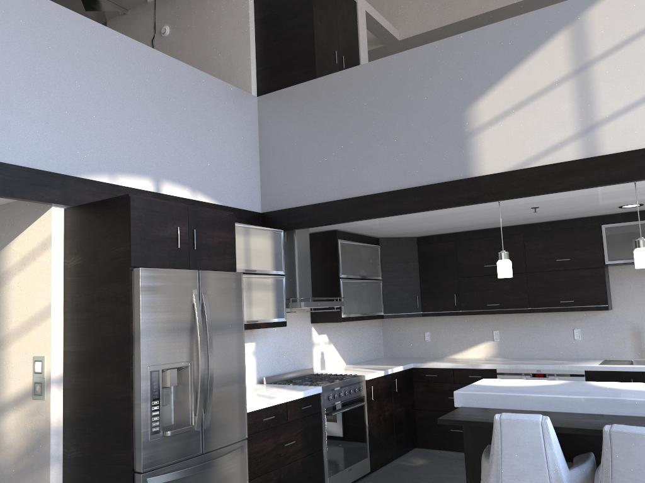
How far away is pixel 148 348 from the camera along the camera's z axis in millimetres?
3047

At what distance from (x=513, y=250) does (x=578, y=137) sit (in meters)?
2.27

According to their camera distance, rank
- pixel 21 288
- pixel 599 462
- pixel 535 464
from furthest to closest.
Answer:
pixel 21 288
pixel 599 462
pixel 535 464

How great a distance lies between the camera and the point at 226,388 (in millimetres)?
3510

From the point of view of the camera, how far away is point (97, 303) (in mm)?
3208

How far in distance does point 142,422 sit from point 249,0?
405 cm

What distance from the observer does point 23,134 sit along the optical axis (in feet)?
10.7

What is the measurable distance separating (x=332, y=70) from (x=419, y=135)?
1344 mm

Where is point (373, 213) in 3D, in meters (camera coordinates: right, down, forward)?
(0.40, -0.29, 4.43)

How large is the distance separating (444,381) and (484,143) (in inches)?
108

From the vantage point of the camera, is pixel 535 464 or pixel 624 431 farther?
pixel 535 464

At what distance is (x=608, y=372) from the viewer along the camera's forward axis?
4.95 metres

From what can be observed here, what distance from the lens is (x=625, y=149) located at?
11.5ft

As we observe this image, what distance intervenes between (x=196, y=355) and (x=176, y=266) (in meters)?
0.54

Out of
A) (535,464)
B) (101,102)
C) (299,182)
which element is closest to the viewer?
(535,464)

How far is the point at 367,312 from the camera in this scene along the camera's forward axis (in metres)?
5.88

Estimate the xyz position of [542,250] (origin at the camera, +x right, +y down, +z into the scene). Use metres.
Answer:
(2.22, 0.01, 5.64)

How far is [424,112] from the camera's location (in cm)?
428

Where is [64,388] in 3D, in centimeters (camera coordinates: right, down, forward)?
(-153, 83, 332)

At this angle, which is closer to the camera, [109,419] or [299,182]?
[109,419]

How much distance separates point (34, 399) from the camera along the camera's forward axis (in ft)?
11.0

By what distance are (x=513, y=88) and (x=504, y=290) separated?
2.51 metres

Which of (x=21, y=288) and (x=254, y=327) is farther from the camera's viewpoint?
(x=254, y=327)
